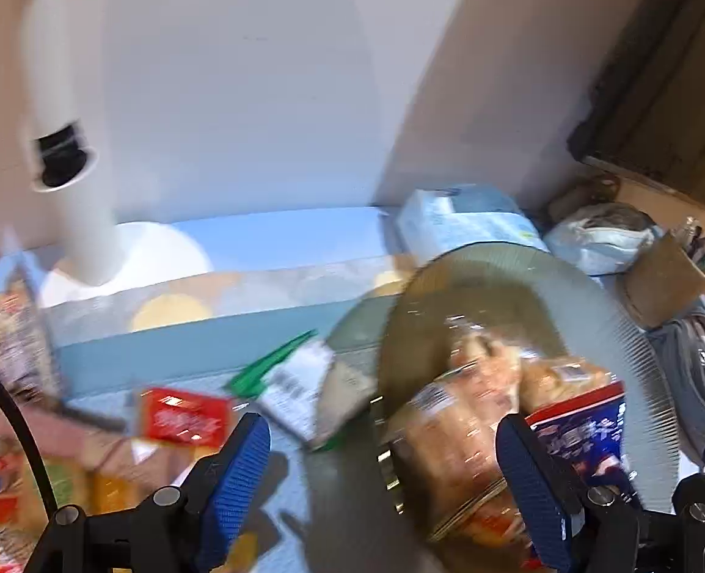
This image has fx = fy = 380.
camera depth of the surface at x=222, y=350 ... 9 inches
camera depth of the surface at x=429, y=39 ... 9 inches
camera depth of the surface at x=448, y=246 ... 12 inches
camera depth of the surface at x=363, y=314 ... 11 inches
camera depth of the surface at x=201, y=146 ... 10 inches
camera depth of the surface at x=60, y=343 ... 8 inches
